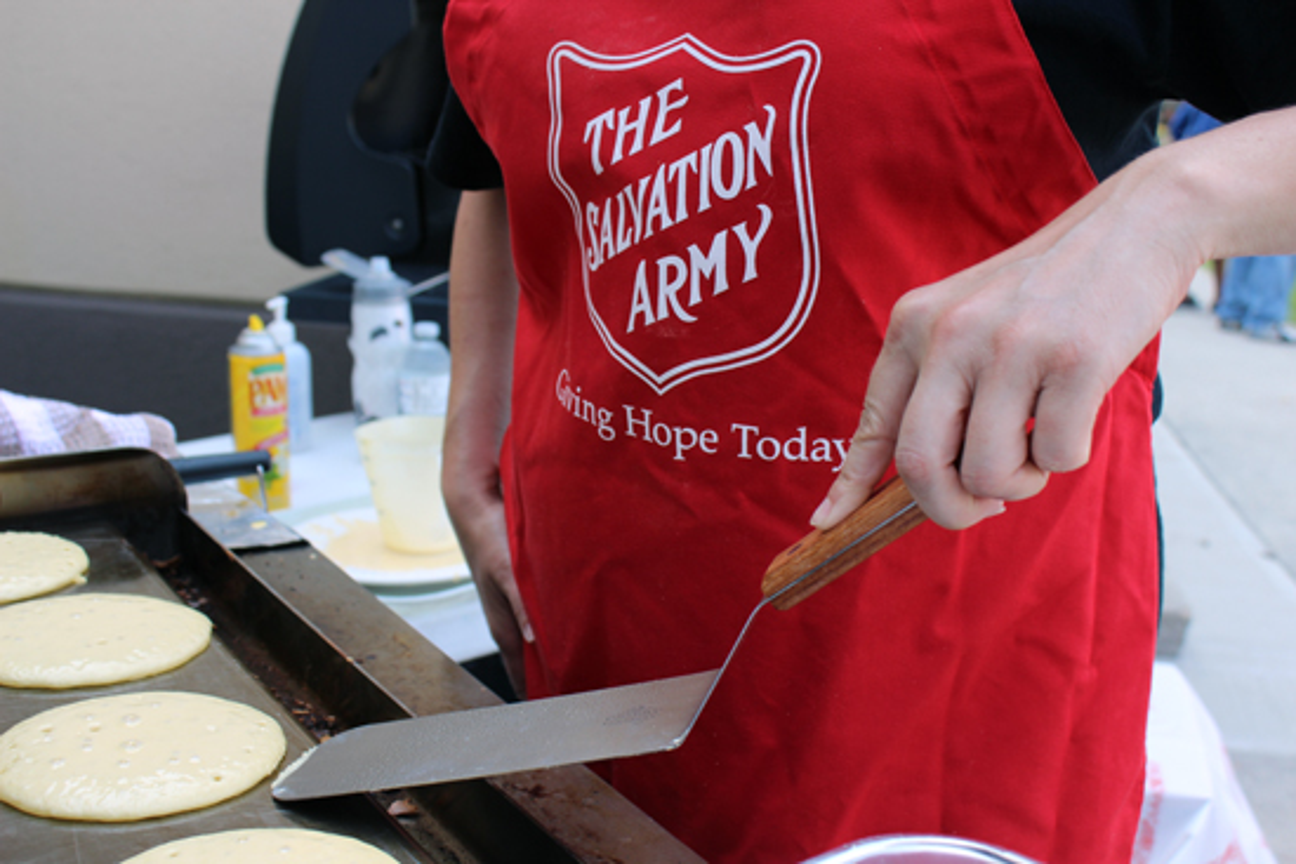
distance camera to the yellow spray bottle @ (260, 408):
139.1 cm
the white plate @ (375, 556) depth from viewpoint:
128.6 cm
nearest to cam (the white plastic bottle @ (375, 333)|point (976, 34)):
point (976, 34)
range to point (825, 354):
85.0 cm
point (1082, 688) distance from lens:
87.9 cm
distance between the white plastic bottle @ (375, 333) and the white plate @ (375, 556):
41.3 cm
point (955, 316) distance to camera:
69.1 cm
